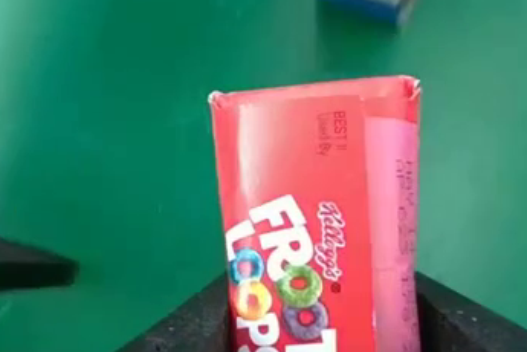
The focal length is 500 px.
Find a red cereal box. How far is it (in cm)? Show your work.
Position in the image: (315, 140)
Opposite edges: (231, 281), (412, 276)
Size in the image = √((412 − 231)² + (281 − 276)²) = 181 px
Real size ≈ 3.1 cm
Depth = focal length × real size ÷ size in the image = 500 × 3.1 ÷ 181 = 8.6 cm
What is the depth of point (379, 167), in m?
0.081
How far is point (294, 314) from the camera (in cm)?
8.0
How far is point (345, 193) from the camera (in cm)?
8.0
